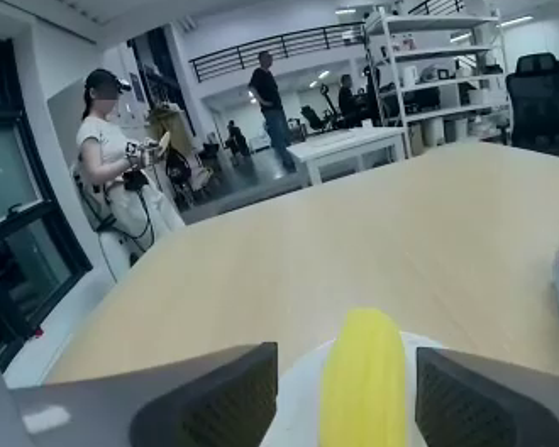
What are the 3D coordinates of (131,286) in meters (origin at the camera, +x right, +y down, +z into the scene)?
(-0.299, 0.124, 0.497)

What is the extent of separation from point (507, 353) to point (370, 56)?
3.626 metres

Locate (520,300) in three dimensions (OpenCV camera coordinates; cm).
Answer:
(19.8, 6.9, 14.8)

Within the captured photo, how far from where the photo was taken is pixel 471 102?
2693 millimetres

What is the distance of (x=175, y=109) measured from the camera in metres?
3.451

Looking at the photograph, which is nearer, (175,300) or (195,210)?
(175,300)

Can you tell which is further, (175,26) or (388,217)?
(175,26)

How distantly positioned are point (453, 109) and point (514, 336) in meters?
3.534

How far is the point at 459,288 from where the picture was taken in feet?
0.639

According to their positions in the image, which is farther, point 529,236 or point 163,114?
point 163,114

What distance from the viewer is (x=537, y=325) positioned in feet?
0.399

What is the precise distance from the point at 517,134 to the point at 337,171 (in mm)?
2147

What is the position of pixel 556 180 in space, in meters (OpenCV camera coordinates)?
(0.456, -0.075, 0.265)

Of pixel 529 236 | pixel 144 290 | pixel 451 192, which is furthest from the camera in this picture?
pixel 144 290

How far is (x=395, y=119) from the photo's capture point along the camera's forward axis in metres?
2.915

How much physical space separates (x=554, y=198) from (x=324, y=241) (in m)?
0.363

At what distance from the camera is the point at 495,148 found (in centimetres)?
49.7

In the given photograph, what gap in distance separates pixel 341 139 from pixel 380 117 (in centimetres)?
220.5

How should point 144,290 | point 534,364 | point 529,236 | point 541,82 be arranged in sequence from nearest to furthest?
point 534,364 → point 529,236 → point 144,290 → point 541,82

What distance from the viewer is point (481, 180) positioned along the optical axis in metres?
0.372

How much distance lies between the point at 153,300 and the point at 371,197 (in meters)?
0.435

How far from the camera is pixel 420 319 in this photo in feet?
0.614

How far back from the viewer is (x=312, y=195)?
61.3 cm
